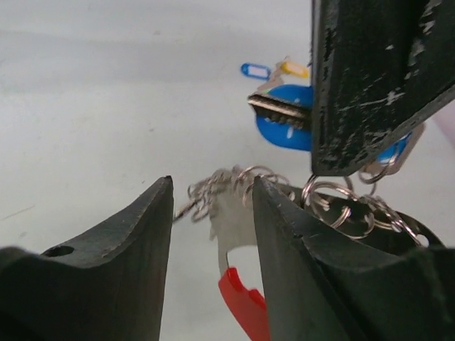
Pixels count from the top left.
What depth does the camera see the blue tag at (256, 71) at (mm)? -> That's 523 mm.
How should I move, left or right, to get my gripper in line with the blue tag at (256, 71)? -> Right!
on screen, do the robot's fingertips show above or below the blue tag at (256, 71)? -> The robot's fingertips appear below the blue tag at (256, 71) in the photo.
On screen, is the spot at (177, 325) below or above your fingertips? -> In the photo, the spot at (177, 325) is below the fingertips.
